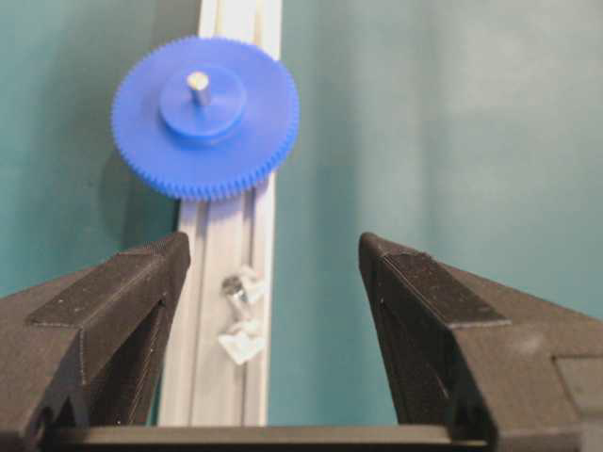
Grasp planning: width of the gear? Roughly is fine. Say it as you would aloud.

twelve centimetres

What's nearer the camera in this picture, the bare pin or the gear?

the bare pin

